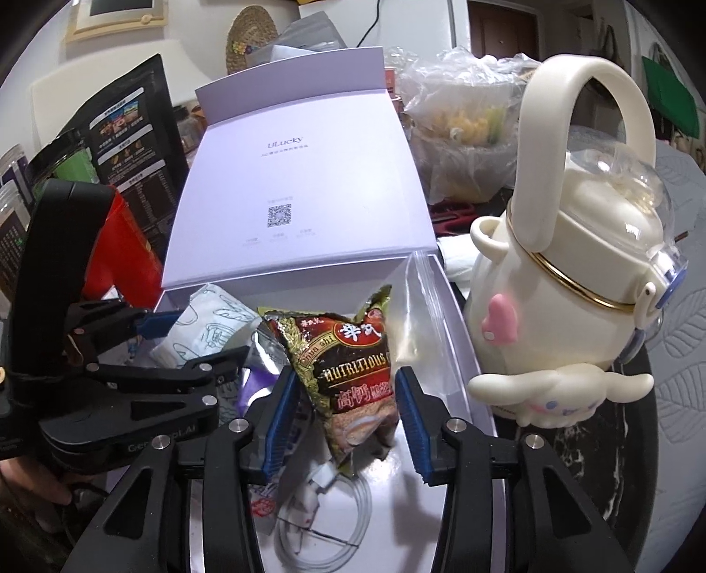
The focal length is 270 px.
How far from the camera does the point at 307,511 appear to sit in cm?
11.8

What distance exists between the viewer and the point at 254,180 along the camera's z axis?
0.211 meters

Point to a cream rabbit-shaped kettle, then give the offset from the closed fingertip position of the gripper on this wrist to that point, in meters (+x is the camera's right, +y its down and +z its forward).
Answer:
(565,272), offset (0.074, -0.046, -0.059)

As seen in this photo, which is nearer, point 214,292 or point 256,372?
point 256,372

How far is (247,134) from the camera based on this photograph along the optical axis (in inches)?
9.23

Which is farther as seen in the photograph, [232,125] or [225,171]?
[232,125]

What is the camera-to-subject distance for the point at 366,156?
0.205 m

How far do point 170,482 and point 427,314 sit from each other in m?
0.149

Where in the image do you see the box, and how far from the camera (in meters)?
(458, 353), 0.141 meters

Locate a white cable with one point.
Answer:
(326, 520)

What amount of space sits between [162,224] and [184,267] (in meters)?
0.135

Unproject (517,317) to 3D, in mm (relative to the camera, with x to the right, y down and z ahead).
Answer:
(67, 6, 91)

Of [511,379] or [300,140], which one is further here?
[300,140]

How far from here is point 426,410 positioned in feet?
0.272

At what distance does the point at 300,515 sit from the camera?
0.116 metres

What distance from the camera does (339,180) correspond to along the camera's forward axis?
200mm

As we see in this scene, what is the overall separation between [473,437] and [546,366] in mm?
48

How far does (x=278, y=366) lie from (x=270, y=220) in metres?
0.111

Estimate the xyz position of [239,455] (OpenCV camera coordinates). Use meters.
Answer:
(-0.030, 0.043, 0.063)

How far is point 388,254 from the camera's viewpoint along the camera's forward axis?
0.586ft

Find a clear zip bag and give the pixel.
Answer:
[414, 309]
